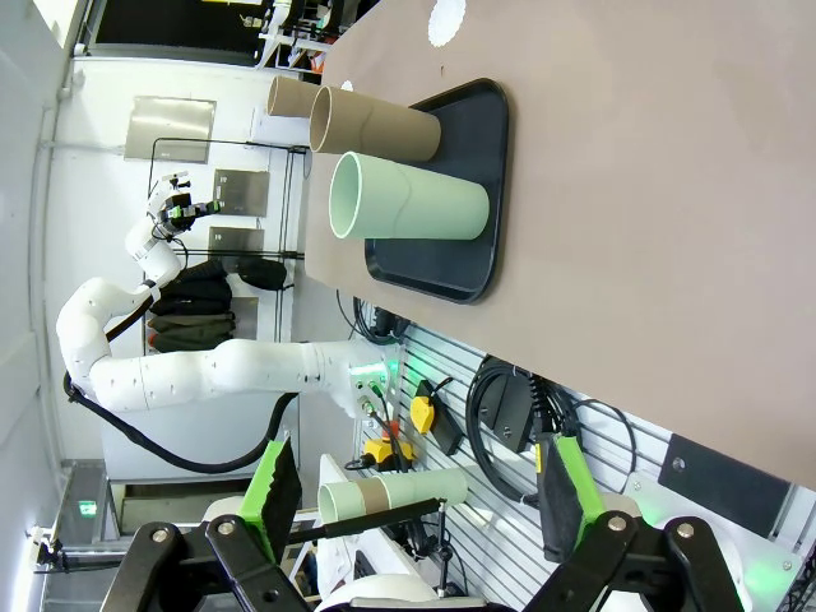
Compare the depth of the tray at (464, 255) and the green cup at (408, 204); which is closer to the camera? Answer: green cup
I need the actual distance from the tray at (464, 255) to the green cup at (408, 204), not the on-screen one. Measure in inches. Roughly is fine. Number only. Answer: 5
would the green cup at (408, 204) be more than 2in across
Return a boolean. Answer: True
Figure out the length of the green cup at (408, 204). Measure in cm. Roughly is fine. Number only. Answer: 18
